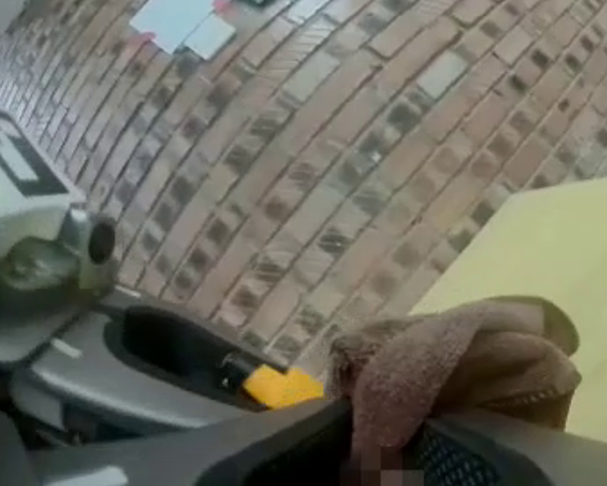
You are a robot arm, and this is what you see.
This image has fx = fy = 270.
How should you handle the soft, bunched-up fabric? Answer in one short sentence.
Grip it firmly enough that it doesn't slip, and keep its loose folds from snagging.

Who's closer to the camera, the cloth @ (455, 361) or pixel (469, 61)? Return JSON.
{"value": "cloth @ (455, 361)"}

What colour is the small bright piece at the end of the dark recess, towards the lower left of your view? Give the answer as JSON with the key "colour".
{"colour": "orange-yellow"}

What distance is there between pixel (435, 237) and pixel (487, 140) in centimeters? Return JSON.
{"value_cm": 22.0}

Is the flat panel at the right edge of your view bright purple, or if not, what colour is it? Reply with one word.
Yellow

